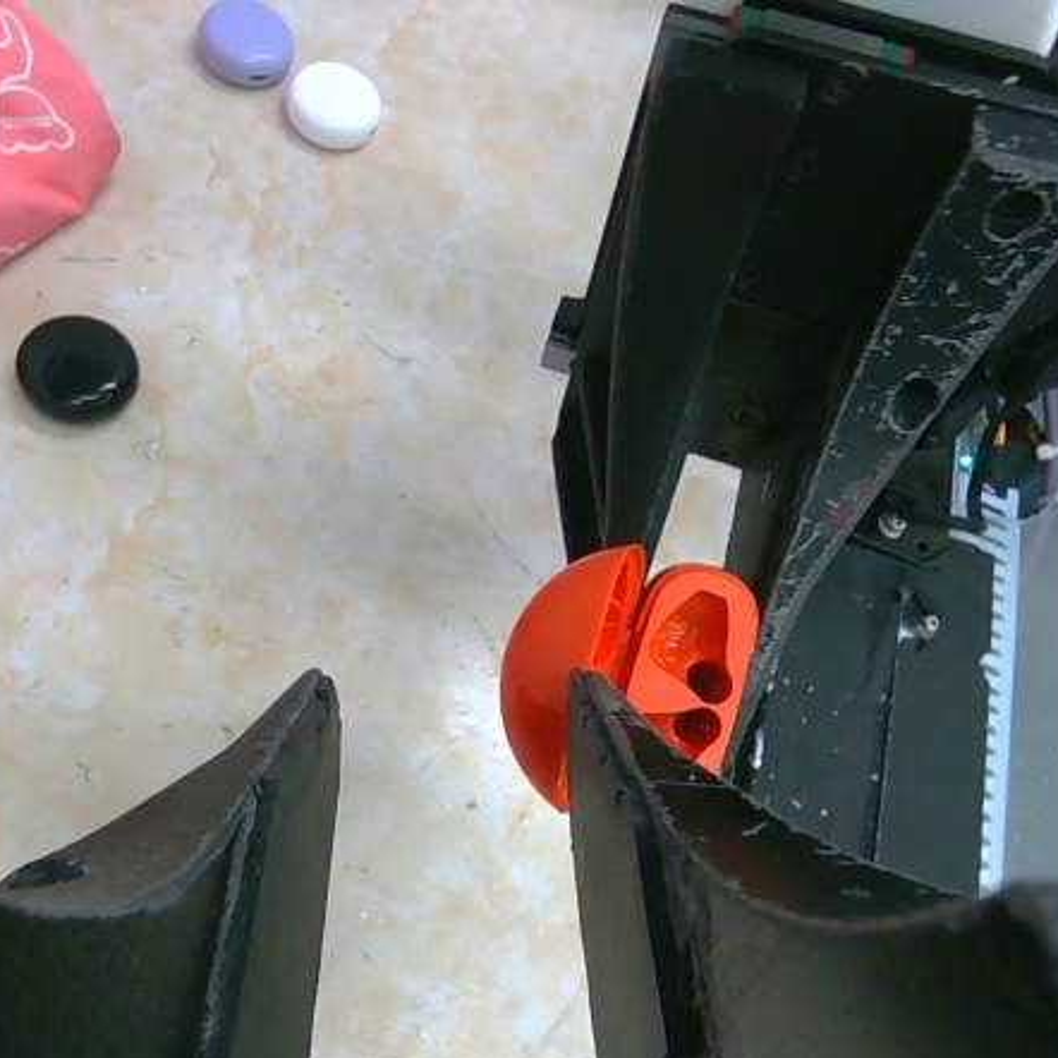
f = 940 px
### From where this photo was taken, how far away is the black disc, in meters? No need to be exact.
0.39 m

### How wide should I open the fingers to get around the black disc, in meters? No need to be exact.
0.05 m

